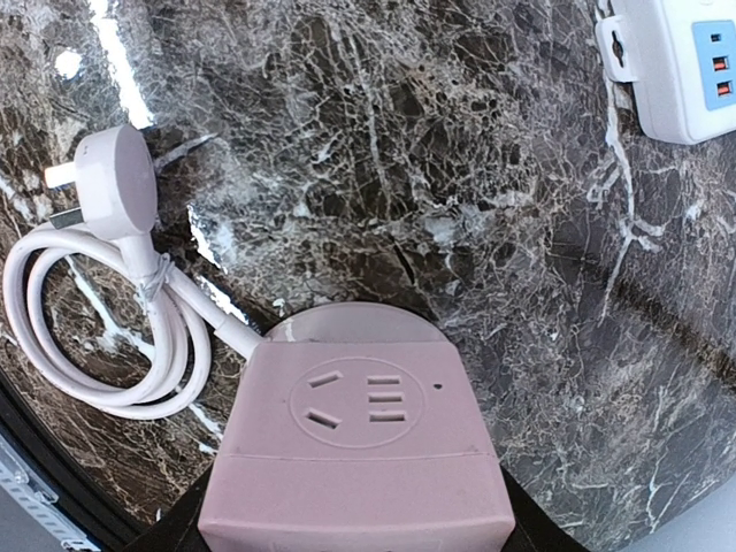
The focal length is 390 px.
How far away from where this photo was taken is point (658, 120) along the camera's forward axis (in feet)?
0.372

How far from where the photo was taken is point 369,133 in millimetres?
128

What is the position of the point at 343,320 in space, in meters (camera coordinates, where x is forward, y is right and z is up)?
(0.142, -0.005, -0.016)

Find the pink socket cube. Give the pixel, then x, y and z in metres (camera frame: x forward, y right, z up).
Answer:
(358,461), at (0.070, 0.000, -0.036)

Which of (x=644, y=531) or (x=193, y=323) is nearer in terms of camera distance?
(x=193, y=323)

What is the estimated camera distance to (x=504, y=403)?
0.180 meters

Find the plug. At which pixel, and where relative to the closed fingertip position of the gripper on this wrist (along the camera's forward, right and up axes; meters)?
(110, 183), offset (0.001, -0.070, 0.078)

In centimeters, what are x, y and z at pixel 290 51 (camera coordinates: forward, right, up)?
(11.5, -2.2, 7.5)

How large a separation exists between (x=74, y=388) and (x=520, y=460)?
24.2 centimetres

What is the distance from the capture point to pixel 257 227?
13.9 cm

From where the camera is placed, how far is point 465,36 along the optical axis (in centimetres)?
11.6

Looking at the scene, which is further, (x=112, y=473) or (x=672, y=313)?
(x=112, y=473)

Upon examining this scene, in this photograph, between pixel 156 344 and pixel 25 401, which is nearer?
pixel 156 344

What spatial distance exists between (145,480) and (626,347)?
0.284m

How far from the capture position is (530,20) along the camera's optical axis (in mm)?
113

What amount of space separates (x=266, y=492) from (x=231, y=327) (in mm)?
82

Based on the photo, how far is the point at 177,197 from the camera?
0.132 m

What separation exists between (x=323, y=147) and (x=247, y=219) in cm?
3.7

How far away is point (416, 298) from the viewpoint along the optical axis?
15.4 cm
